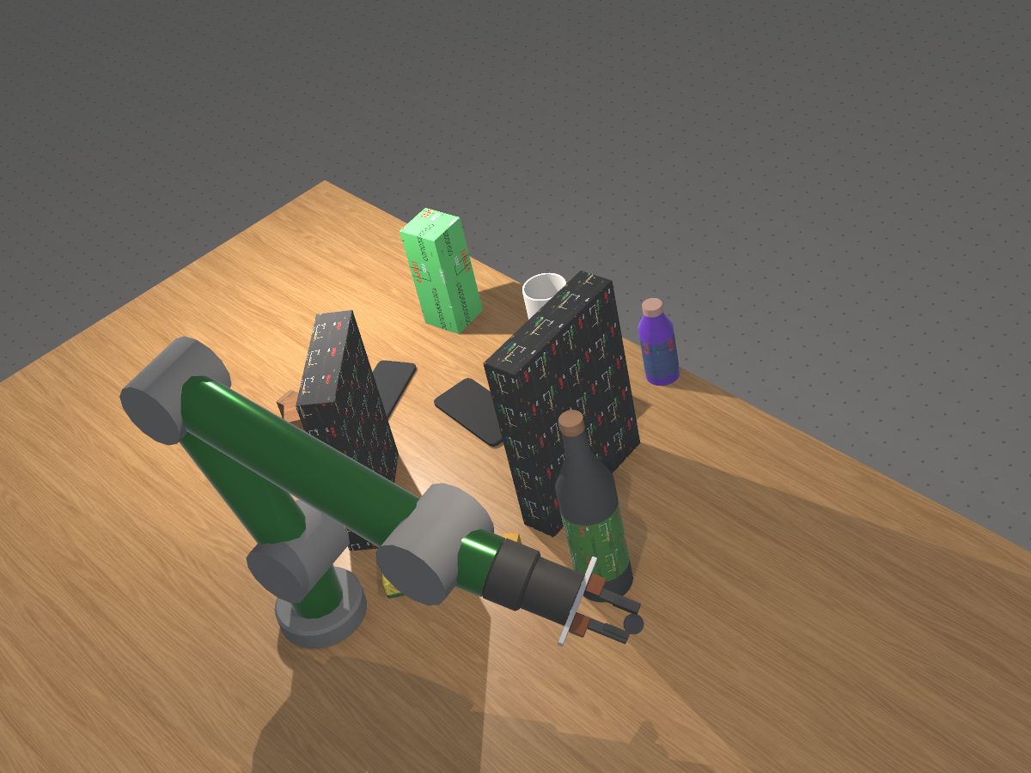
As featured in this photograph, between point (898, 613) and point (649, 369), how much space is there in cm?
57.1

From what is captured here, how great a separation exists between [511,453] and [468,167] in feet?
6.88

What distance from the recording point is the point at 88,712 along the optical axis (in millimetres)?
2021

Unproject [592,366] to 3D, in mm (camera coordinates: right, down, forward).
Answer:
(104, -27, 2046)

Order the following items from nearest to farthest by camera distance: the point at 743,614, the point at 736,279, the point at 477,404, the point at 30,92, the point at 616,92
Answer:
the point at 743,614 → the point at 477,404 → the point at 736,279 → the point at 616,92 → the point at 30,92

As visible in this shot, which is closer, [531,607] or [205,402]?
[531,607]

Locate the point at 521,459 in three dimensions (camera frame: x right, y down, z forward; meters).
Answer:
(0.008, 0.099, 2.029)

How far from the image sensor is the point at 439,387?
7.854ft

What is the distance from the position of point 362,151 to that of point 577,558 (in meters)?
2.43

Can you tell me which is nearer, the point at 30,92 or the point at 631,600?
the point at 631,600

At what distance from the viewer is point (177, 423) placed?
1.83m

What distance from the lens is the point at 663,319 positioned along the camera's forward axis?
2.24 metres

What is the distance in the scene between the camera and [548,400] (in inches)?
78.25

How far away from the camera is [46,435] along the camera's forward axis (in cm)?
248.4

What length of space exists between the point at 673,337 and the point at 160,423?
796 millimetres

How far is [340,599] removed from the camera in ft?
6.69

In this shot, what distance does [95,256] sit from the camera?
4.02m
